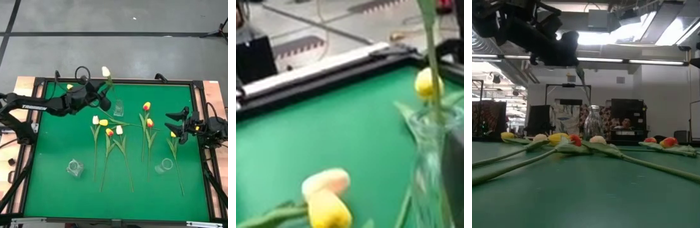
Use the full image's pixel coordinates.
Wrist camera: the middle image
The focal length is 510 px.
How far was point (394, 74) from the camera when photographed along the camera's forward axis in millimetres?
809

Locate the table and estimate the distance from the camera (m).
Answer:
(307, 134), 0.666 m

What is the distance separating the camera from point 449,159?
10.7cm

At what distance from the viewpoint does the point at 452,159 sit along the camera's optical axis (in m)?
0.106

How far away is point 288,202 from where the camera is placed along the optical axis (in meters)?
0.518

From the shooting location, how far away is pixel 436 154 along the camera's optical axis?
35.9 centimetres

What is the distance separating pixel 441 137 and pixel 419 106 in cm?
33.0

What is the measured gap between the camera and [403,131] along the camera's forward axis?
0.619 metres

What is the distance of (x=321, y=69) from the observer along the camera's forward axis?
2.818 ft

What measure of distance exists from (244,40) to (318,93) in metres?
1.922

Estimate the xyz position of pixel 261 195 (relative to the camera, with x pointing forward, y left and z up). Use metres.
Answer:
(0.539, 0.095, -0.086)

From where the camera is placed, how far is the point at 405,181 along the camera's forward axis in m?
0.513

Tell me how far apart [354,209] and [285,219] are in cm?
6.5

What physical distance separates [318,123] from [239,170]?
0.447 feet

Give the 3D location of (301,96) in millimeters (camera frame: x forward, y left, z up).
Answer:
(788, 78, 28)
